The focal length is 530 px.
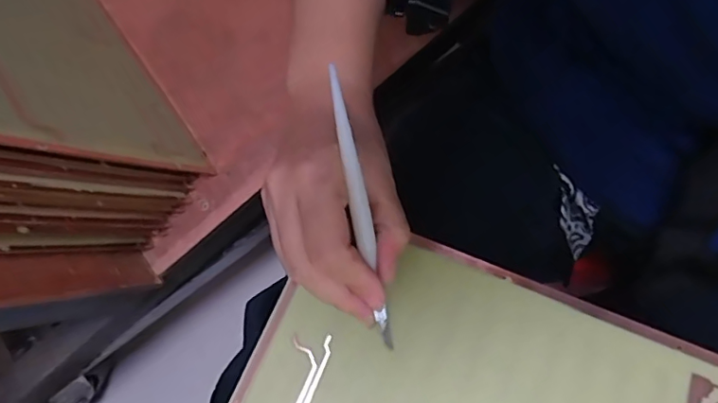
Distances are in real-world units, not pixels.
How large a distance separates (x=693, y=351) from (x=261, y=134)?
39.9 cm

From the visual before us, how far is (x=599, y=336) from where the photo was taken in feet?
0.958

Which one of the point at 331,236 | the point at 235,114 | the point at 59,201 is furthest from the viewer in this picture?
the point at 235,114

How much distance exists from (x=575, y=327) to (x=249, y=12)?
47.3cm

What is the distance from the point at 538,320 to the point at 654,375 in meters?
0.065

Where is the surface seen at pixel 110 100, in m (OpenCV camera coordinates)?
(-0.229, -0.093, 0.485)

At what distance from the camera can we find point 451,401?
0.281 metres

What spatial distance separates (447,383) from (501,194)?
0.180 meters

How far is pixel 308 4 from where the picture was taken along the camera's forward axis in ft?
1.085

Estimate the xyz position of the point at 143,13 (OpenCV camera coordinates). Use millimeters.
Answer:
(-242, -211, 592)

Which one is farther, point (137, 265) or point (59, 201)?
point (137, 265)

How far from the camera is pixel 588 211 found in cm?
39.0

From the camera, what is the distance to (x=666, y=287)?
1.334 ft

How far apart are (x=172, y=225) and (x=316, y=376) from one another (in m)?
0.304

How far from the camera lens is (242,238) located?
1.965 ft

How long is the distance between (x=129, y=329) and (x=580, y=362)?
47.7 centimetres

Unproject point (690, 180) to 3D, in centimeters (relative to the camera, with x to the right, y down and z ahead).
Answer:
(20.4, -1.3, 32.4)

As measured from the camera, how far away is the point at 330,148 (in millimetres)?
261

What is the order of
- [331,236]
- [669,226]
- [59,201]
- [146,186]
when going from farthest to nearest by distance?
[146,186]
[59,201]
[669,226]
[331,236]

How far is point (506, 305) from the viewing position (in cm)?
29.8

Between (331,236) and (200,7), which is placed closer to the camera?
(331,236)

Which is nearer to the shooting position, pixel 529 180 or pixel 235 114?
pixel 529 180

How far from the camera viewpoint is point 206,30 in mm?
582
